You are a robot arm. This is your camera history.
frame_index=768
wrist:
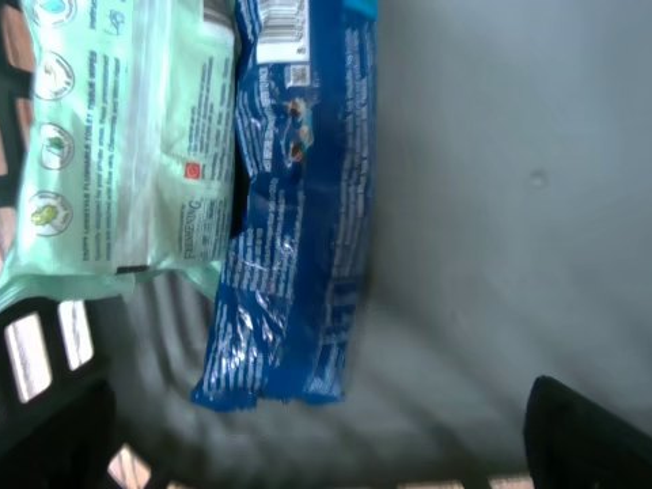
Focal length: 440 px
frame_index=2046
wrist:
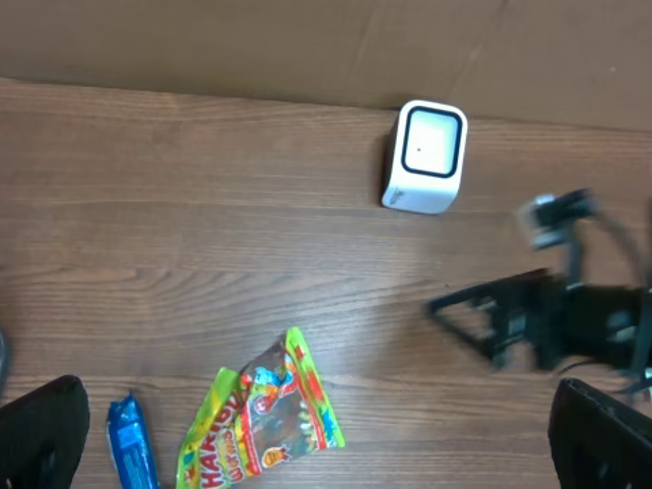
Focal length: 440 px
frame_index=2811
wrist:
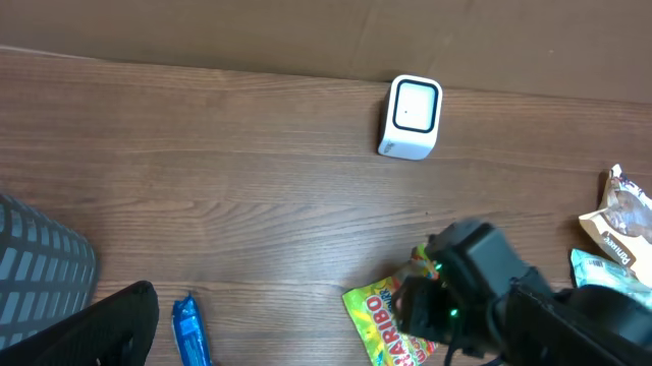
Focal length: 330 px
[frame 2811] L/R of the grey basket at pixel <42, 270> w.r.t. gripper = left
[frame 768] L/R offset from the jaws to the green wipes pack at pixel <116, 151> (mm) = 59 left
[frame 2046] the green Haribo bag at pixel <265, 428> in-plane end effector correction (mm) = 51 left, 291 down
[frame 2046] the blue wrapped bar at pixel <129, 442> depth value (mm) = 427
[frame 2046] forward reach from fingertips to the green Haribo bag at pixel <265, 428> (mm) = 248
